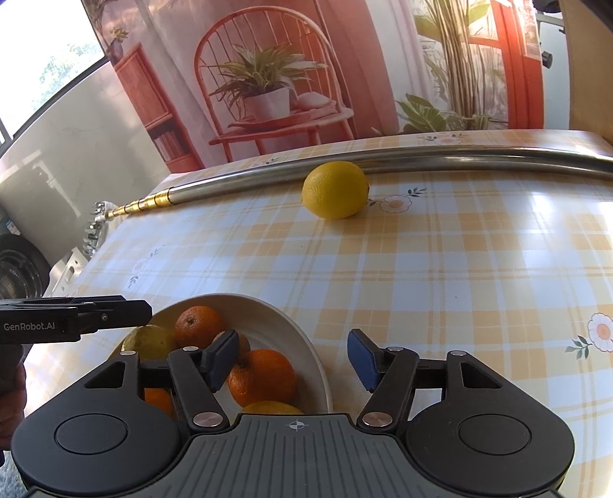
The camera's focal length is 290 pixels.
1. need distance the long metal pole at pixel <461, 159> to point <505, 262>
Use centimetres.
13.5
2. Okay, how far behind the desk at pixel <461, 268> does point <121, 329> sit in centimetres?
6.6
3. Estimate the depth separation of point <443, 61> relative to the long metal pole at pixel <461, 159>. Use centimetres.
21.8
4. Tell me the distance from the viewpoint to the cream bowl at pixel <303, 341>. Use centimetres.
15.3
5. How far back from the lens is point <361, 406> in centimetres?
14.0
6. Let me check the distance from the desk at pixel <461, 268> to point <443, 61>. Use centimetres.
55.2
